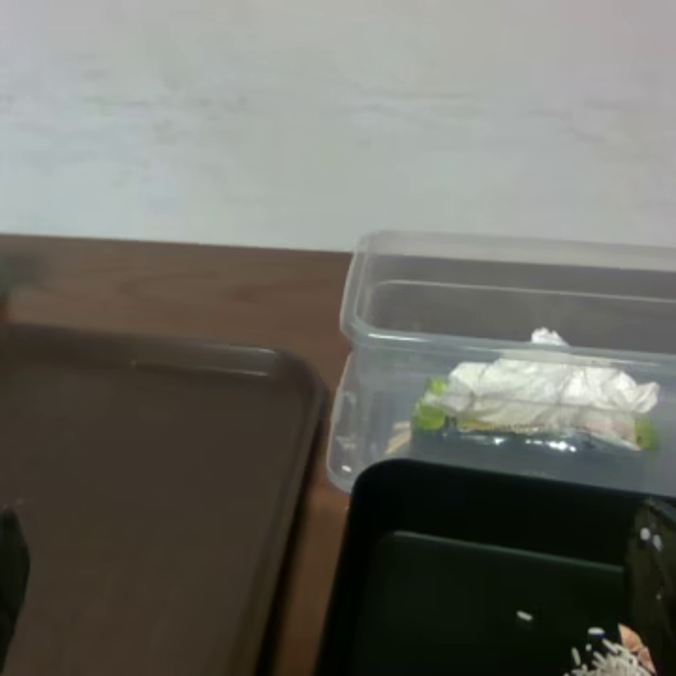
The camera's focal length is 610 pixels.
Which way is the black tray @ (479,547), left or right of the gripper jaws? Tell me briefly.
Right!
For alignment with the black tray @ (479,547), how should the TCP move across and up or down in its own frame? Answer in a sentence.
Move the gripper 8.1 cm right and 14.9 cm down.
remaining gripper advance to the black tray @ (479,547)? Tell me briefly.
Approx. 15.9 cm.
